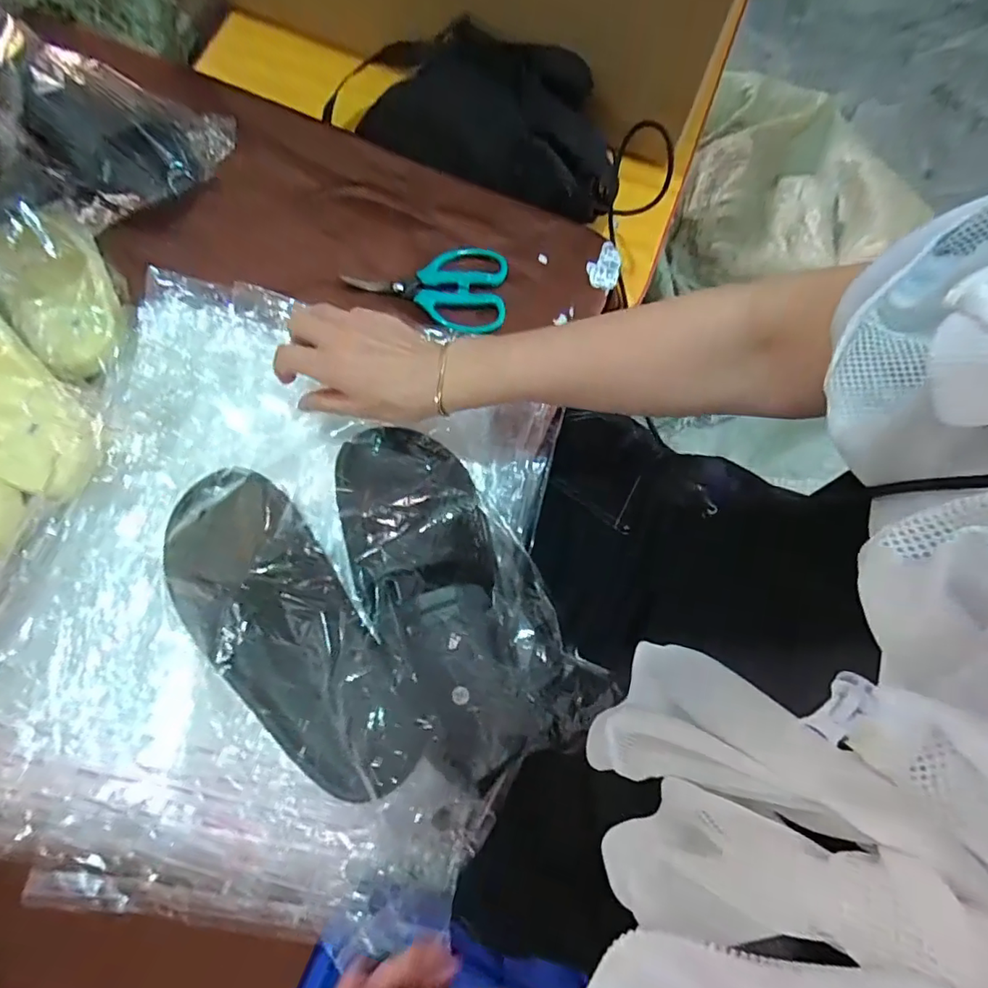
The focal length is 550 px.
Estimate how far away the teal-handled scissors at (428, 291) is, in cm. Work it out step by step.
Opposite edges: (341, 279), (507, 279)
True span across the line of sight ≈ 15.7 cm
Span in the image = 507 − 341 = 166 px
Distance = focal length × true span ÷ span in the image = 550 × 15.7 ÷ 166 = 52.0 cm
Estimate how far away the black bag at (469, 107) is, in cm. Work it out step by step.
Opposite edges: (354, 71), (615, 169)
True span across the line of sight ≈ 28.0 cm
Span in the image = √((615 − 354)² + (169 − 71)²) = 279 px
Distance = focal length × true span ÷ span in the image = 550 × 28.0 ÷ 279 = 55.2 cm
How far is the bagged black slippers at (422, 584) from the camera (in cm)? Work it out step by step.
Opposite edges: (256, 471), (461, 783)
True span across the line of sight ≈ 26.9 cm
Span in the image = √((461 − 256)² + (783 − 471)²) = 373 px
Distance = focal length × true span ÷ span in the image = 550 × 26.9 ÷ 373 = 39.7 cm
